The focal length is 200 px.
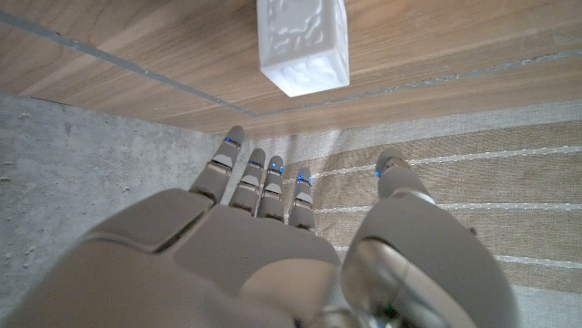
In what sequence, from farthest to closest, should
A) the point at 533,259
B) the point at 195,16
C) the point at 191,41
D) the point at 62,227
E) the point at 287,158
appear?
the point at 287,158
the point at 533,259
the point at 62,227
the point at 191,41
the point at 195,16

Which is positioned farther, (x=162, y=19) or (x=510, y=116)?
(x=510, y=116)

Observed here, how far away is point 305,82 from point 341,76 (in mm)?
27

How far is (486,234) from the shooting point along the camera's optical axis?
0.463 meters

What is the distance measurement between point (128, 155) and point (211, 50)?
0.342 meters

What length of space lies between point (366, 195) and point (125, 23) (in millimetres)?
566

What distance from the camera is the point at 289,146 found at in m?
0.691

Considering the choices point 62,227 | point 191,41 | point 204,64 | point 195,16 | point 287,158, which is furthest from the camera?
point 287,158

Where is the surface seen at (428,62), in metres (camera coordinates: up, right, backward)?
(0.120, 0.161, -0.242)

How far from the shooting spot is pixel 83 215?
349 millimetres

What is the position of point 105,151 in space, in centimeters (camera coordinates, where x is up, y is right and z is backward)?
(3.4, -35.5, -38.0)

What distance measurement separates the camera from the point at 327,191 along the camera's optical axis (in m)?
0.630

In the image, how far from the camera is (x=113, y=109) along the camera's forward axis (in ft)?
1.179

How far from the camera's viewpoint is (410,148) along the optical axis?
530 millimetres

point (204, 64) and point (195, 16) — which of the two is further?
point (204, 64)

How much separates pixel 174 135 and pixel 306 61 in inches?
19.05

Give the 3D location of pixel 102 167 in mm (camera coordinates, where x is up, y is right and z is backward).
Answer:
(7, -357, -375)

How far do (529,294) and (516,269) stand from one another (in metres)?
0.050

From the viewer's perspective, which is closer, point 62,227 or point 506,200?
point 62,227

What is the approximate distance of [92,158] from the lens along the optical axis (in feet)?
1.186

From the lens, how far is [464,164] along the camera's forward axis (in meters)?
0.481

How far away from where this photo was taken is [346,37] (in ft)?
0.495

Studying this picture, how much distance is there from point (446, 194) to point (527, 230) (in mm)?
155
